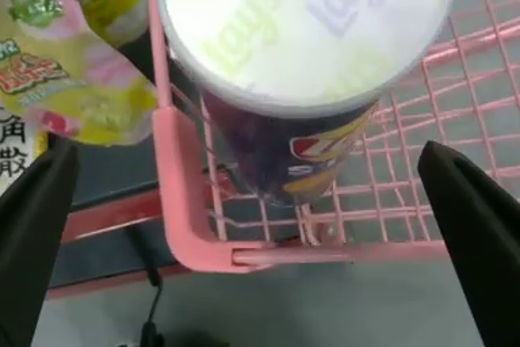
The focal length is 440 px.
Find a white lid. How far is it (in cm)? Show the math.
Pixel: (302, 8)
Opposite edges: (164, 22), (442, 22)
Apparent size = 442 − 164 = 278 px
Actual size ≈ 6.0 cm
Distance from the camera = focal length × actual size ÷ apparent size = 440 × 6.0 ÷ 278 = 9.5 cm
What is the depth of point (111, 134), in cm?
43.8
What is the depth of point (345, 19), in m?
0.094
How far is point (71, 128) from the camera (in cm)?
42.3
